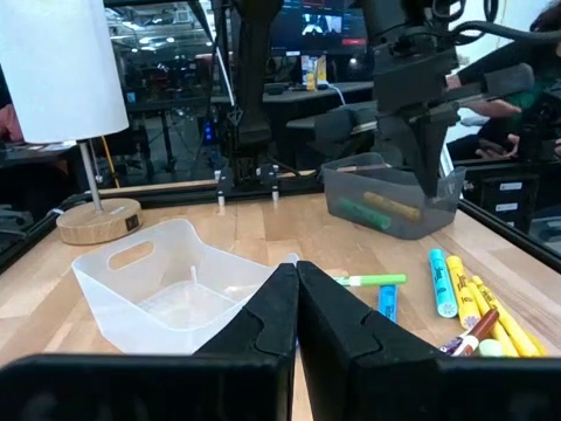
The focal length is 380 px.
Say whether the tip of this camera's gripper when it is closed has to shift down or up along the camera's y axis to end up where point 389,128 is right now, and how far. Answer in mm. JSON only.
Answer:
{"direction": "up", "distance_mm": 98}

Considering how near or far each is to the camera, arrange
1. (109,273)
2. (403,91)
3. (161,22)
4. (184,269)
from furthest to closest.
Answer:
(161,22)
(184,269)
(109,273)
(403,91)

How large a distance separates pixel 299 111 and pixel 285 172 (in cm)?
50.8

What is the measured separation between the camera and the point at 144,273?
0.42 meters

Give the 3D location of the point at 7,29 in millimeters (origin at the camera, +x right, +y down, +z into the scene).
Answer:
(-357, -236, 474)

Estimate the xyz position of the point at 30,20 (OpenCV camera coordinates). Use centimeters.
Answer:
(-32.4, -24.6, 47.3)

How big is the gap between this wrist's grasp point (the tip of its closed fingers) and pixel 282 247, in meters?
0.45

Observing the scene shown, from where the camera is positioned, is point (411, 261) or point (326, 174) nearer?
point (411, 261)

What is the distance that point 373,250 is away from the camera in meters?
0.53

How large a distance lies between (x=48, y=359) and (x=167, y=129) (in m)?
3.44

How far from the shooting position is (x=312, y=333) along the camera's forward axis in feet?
0.28

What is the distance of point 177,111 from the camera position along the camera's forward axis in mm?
3252

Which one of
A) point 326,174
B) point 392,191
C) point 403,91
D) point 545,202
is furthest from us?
point 545,202

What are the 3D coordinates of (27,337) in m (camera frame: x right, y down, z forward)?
(-0.265, 0.133, 0.379)

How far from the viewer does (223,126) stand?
712 mm

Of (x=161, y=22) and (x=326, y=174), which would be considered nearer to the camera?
(x=326, y=174)

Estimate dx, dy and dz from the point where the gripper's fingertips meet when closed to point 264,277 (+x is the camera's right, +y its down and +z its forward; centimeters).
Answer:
(-2.1, 4.7, 26.6)

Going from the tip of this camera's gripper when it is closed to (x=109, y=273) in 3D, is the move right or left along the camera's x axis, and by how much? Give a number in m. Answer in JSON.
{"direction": "left", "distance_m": 0.186}

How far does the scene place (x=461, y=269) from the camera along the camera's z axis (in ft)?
1.45

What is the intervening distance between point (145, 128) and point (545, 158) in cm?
301.9

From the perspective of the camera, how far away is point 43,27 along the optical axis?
18.94 inches

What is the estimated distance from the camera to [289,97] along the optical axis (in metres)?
1.28

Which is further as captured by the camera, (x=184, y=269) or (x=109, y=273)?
(x=184, y=269)

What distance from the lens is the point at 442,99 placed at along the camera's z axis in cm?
35.6

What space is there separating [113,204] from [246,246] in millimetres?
282

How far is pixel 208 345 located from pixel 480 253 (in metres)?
0.53

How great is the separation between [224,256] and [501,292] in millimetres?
307
